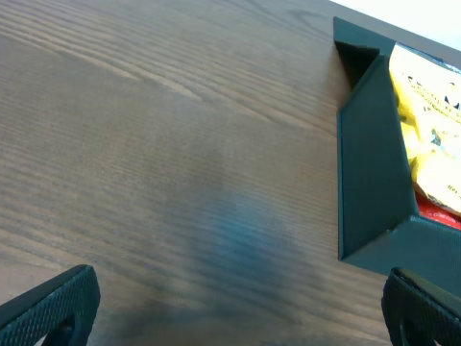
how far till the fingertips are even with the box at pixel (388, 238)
Approximately 92 millimeters
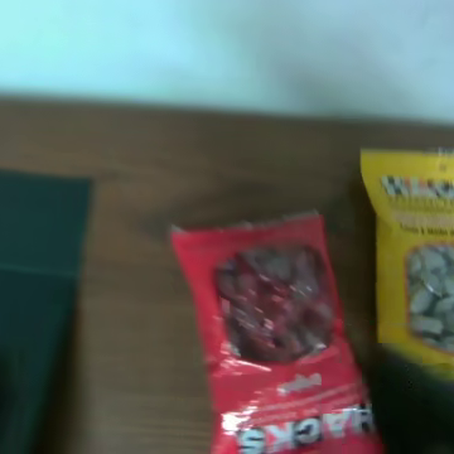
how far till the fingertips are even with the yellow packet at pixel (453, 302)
Approximately 156 millimeters
